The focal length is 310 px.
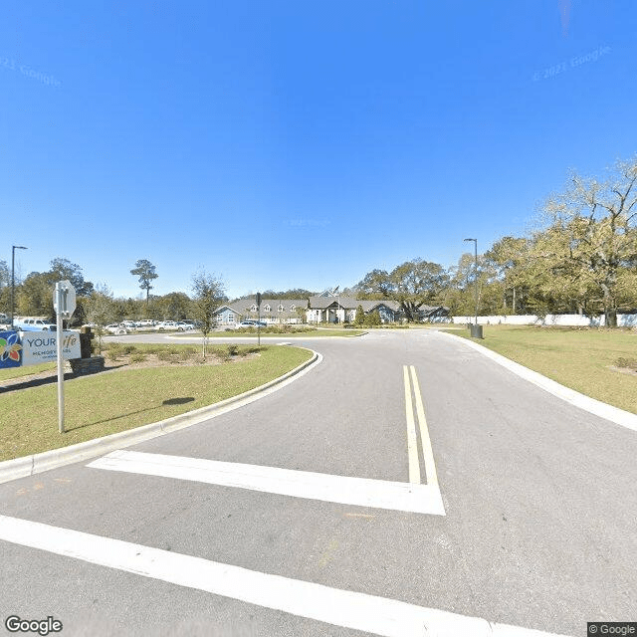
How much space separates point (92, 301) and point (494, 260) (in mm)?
69291

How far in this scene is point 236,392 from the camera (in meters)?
7.77

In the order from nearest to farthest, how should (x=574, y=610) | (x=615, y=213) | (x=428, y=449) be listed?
(x=574, y=610)
(x=428, y=449)
(x=615, y=213)

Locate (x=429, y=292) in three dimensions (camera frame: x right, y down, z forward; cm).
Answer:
(2395, -569, 6675)

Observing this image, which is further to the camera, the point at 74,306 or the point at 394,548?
the point at 74,306

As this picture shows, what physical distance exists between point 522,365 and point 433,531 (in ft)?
35.2

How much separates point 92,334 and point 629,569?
15.6m

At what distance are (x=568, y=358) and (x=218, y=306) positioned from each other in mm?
16274

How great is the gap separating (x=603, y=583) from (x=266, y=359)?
479 inches

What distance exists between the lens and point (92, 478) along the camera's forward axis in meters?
3.96

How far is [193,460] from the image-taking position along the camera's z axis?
4379 mm

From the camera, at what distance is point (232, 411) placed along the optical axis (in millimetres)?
6555

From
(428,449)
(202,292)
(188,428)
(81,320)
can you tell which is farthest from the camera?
(81,320)

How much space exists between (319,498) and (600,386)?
8716mm

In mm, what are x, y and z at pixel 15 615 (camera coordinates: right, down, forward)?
(-2114, 2073, 2158)

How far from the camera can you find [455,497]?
11.3ft

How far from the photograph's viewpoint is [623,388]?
7855 millimetres

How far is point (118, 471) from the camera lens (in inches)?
162

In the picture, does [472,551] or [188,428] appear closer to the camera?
[472,551]

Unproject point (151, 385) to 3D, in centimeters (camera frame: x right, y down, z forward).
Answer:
(-480, 194, 891)

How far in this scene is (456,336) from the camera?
2455 centimetres

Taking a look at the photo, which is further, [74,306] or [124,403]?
[124,403]

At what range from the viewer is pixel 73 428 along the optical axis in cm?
554
